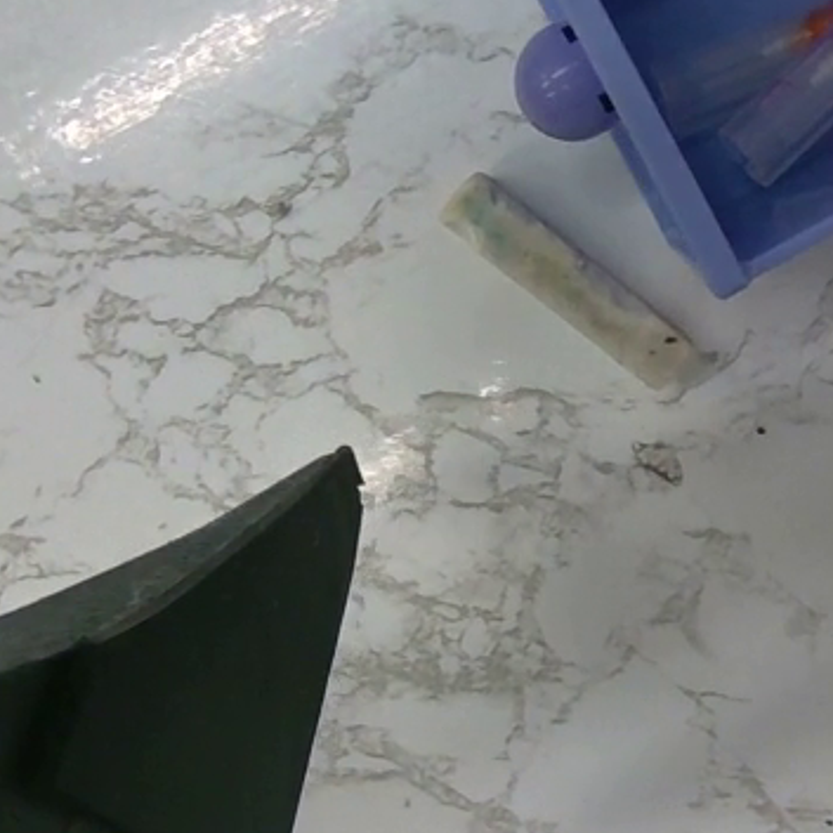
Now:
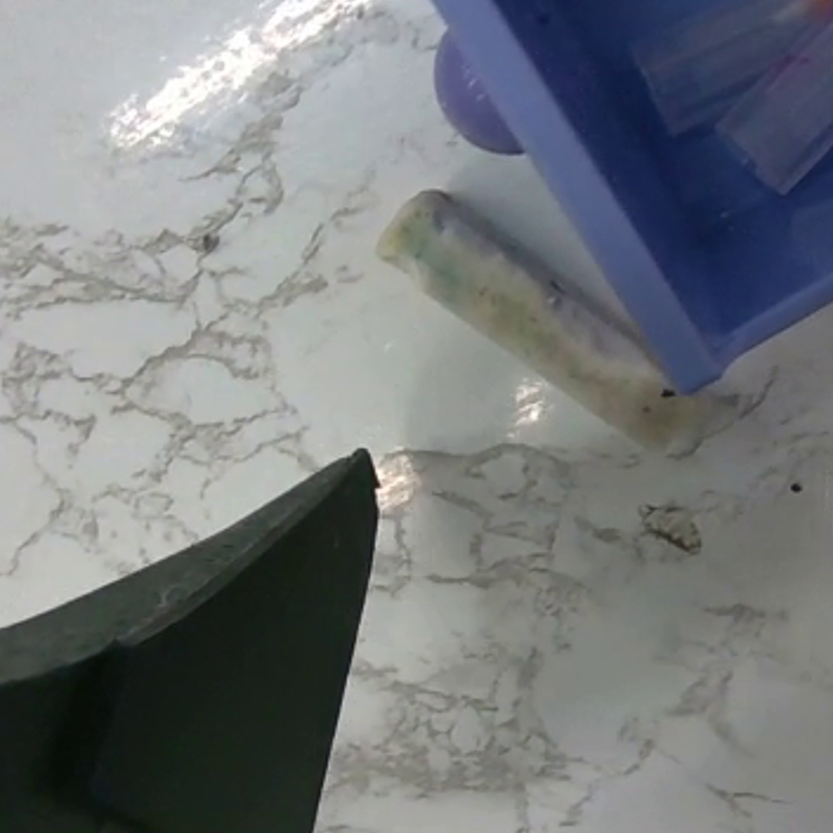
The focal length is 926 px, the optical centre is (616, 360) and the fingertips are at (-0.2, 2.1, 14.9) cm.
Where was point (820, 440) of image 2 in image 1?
[781, 391]
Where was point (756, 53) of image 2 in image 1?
[750, 77]
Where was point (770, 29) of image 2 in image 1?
[760, 60]
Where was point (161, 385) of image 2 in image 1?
[229, 330]
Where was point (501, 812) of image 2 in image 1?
[500, 712]
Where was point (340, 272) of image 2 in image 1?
[394, 239]
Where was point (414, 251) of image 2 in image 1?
[471, 218]
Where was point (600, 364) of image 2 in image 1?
[618, 315]
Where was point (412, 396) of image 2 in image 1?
[448, 345]
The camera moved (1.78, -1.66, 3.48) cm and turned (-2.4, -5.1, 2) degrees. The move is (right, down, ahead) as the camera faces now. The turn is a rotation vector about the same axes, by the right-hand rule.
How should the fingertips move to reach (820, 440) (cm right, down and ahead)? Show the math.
Same point in image 1: (781, 391)
Lens distortion: small
Without the rotation = (781, 391) rotated by (2.4, 5.1, -2) degrees = (868, 345)
Shift in y = 345 − 440 = -95 px
Pixels from centre = 345 − 360 = -15 px
Depth = (focal length × move down − pixels from centre × move ahead) / shift = (926 × (-1.66) − (-15) × 3.48) / (-95) = (-1537.16 − (-52.2)) / (-95) = -1484.96 / (-95) = 15.6 cm
Right of the camera = (x − centre x) × depth / focal length = (820 − 616) × 15.6 / 926 = 3.4 cm
Down from the camera = (y − centre y) × depth / focal length = (440 − 360) × 15.6 / 926 = 1.3 cm
Offset = (right, down, depth) − fingertips = (3.4, 1.3, 15.6) − (-0.2, 2.1, 14.9) = (3.6, -0.8, 0.7) cm
Would the fingertips close on that exact spot? maybe
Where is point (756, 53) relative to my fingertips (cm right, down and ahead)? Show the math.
Same point in image 1: (750, 77)
Lens distortion: small
Without the rotation = (750, 77) rotated by (2.4, 5.1, -2) degrees = (827, 23)
Shift in x = 827 − 756 = 71 px
Pixels from centre = 827 − 616 = 211 px
Depth = (focal length × move right − pixels from centre × move ahead) / shift = (926 × 1.78 − 211 × 3.48) / 71 = (1648.28 − 734.28) / 71 = 914 / 71 = 12.9 cm
Right of the camera = (x − centre x) × depth / focal length = (756 − 616) × 12.9 / 926 = 2.0 cm
Down from the camera = (y − centre y) × depth / focal length = (53 − 360) × 12.9 / 926 = -4.3 cm
Offset = (right, down, depth) − fingertips = (2.0, -4.3, 12.9) − (-0.2, 2.1, 14.9) = (2.2, -6.4, -2.0) cm
Would the fingertips close on that exact spot? no
